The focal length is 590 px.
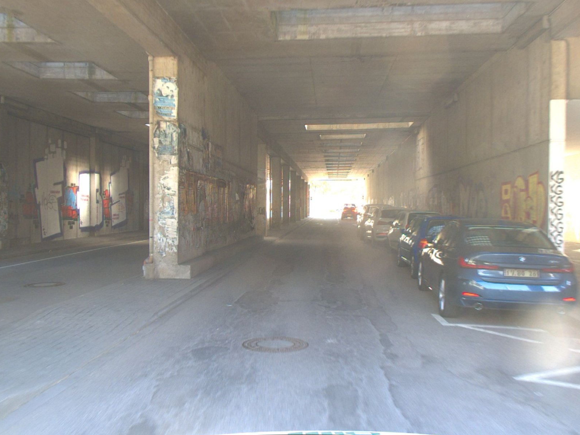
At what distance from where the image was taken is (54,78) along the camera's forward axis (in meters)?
17.0

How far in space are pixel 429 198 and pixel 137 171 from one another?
18079 mm

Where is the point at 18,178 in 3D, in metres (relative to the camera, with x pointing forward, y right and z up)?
(21.64, -9.93, 1.38)

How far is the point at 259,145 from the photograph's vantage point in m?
27.5

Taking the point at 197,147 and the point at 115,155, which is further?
the point at 115,155

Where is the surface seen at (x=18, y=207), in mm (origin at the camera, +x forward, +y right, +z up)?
(21661, -9933, 364)

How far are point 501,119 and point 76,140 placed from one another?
19.4 meters

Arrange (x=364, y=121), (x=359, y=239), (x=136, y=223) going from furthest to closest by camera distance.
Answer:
(x=136, y=223) → (x=359, y=239) → (x=364, y=121)

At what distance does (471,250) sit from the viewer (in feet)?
27.3

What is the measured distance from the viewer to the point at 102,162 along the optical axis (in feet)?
97.2

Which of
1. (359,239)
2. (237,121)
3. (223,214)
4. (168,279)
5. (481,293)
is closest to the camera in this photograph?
(481,293)

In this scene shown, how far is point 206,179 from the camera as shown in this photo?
1413cm

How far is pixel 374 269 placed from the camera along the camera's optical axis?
49.6 ft

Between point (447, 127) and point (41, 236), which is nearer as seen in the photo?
point (447, 127)

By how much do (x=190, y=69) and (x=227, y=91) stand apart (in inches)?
173

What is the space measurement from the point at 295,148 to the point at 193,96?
77.2 feet

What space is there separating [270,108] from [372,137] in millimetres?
10000

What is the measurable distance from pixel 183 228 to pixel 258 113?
12.3 m

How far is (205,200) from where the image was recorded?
14.2 m

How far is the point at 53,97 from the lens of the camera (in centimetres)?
1981

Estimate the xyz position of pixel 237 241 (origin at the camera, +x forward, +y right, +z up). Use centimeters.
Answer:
(1891, -170, -74)

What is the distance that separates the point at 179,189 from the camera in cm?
1172

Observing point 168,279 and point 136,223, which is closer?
point 168,279
